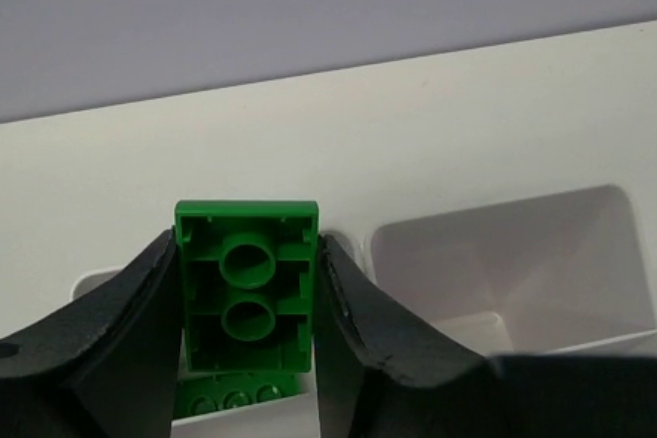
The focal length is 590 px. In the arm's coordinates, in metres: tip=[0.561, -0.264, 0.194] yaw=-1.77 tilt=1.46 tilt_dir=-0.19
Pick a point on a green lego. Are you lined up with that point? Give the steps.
Green lego: at (248, 252)
Spot straight below the gripper: (250, 244)
Gap right in the image ≈ 0.001 m
Gap up in the image ≈ -0.009 m
Image right, in the arm's axes = (cos(yaw), sin(yaw)) = (cos(-1.77), sin(-1.77)) = (-0.198, -0.980)
Image up, in the arm's axes = (-sin(yaw), cos(yaw)) = (0.980, -0.198)
Move = gap right · image right + gap up · image up = 0.001 · (-0.198, -0.980) + (-0.009) · (0.980, -0.198) = (-0.009, 0.001) m
Goal = tip + move = (0.561, -0.264) + (-0.009, 0.001) = (0.552, -0.263) m
Distance to move = √((-0.009)² + 0.001²) = 0.009 m
Lined up (within 0.02 m)? 0.009 < 0.02, so yes
